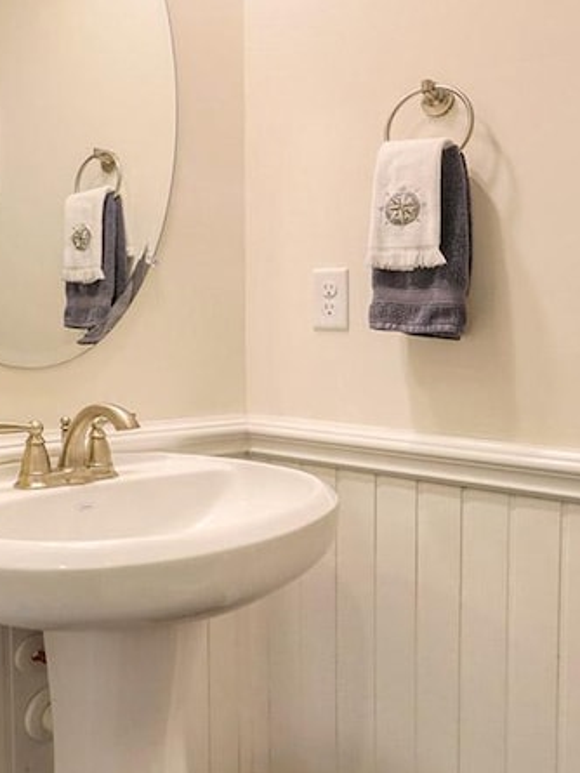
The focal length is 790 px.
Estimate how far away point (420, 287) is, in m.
1.23
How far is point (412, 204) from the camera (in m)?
1.24
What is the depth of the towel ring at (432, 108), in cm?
129.3
